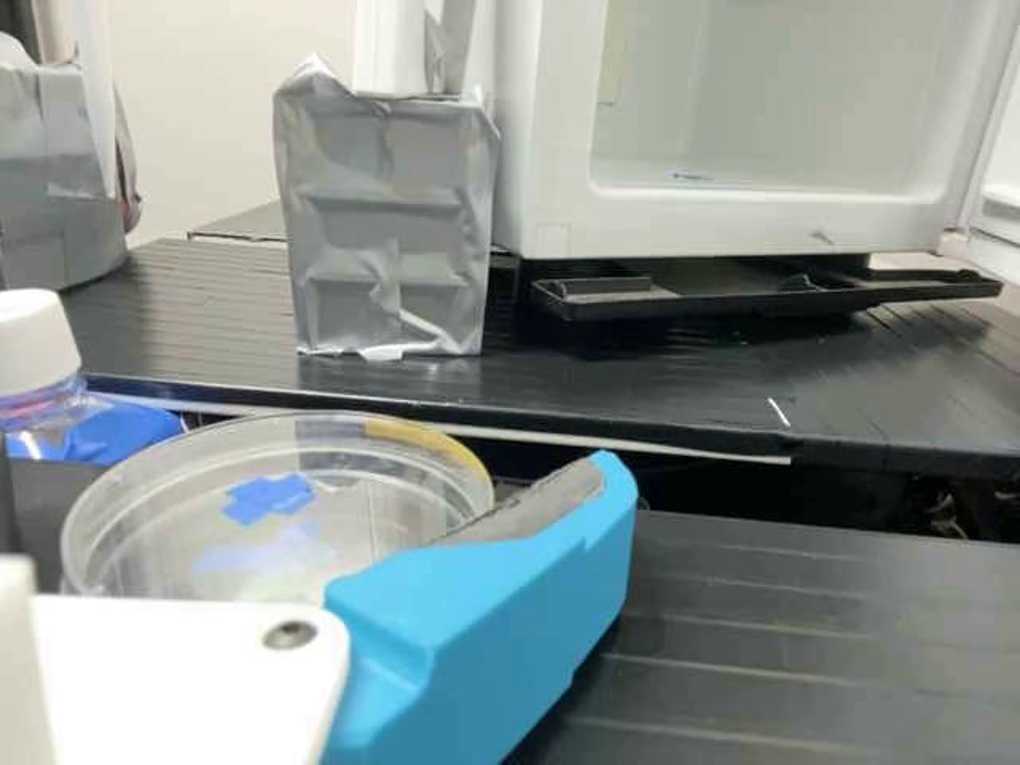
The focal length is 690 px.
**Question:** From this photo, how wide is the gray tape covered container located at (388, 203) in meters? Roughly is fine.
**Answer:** around 0.09 meters

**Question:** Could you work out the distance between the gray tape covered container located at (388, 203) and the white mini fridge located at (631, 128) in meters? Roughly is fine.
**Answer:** around 0.41 meters

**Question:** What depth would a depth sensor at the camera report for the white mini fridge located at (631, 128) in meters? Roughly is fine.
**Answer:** around 0.64 meters

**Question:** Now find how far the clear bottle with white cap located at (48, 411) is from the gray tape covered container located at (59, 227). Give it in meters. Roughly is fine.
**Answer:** around 0.19 meters

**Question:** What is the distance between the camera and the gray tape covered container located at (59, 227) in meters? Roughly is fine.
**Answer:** around 0.38 meters

